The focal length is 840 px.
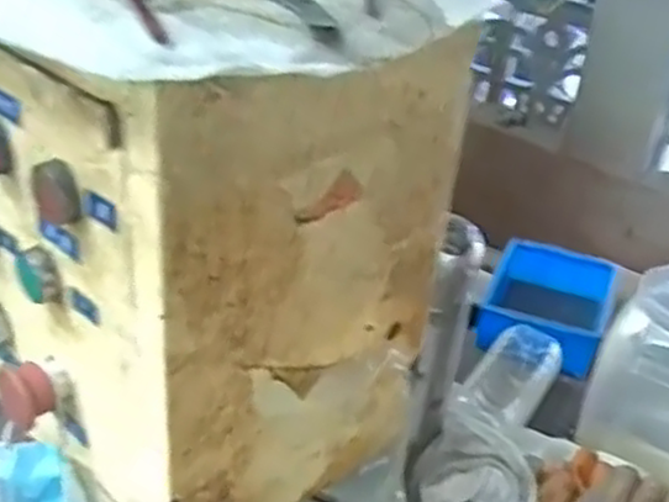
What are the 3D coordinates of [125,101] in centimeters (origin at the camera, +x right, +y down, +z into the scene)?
(-8.0, -5.7, 32.1)

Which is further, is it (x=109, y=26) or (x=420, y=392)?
(x=420, y=392)

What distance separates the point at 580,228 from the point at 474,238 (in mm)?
2276

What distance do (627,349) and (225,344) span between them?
0.466 meters

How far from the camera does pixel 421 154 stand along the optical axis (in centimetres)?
44.6

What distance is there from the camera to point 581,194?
9.064ft

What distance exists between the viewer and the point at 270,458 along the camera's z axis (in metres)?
0.467

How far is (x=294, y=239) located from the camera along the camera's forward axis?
0.403 m

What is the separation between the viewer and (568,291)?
1031 millimetres

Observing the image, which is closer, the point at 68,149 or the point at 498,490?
the point at 68,149

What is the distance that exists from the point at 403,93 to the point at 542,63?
254.6cm

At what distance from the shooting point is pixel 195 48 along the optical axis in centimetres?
32.3

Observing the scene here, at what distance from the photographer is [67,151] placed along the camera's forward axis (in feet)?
1.230

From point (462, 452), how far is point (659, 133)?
6.906ft

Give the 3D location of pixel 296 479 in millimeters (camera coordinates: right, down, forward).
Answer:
(-23, 135, 493)

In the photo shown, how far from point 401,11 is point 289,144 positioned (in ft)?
0.269

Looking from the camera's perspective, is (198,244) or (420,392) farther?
(420,392)

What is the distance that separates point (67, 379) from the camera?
1.528ft

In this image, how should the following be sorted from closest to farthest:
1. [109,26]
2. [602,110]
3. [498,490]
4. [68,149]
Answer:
1. [109,26]
2. [68,149]
3. [498,490]
4. [602,110]

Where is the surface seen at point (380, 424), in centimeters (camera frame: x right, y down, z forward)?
(2.9, 11.2, 54.2)

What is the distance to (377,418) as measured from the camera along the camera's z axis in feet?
1.761

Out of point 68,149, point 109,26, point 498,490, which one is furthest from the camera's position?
point 498,490
